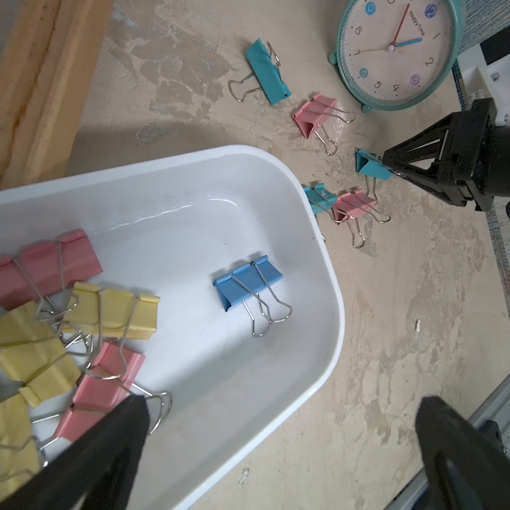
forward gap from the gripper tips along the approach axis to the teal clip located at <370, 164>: 28.2 cm
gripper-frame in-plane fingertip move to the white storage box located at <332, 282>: 3.4 cm to the right, then 2.9 cm down
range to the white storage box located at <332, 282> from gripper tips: 12.4 cm
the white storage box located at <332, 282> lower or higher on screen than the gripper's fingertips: higher
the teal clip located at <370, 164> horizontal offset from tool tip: 10.1 cm to the right
